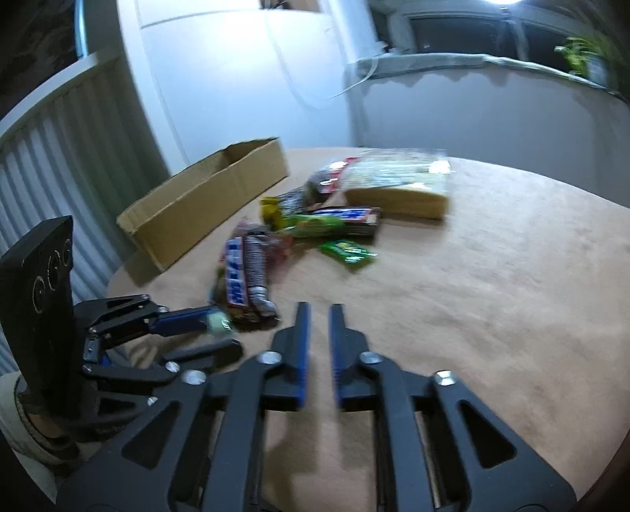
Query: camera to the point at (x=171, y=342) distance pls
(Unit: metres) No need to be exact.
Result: 0.16 metres
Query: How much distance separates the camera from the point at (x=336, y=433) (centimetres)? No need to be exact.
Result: 9 centimetres
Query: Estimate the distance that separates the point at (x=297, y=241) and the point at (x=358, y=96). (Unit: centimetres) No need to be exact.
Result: 72 centimetres
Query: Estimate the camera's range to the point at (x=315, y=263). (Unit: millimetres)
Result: 198 millimetres
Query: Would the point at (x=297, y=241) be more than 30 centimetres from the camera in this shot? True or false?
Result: false
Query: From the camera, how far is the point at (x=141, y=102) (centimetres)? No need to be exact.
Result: 28 centimetres
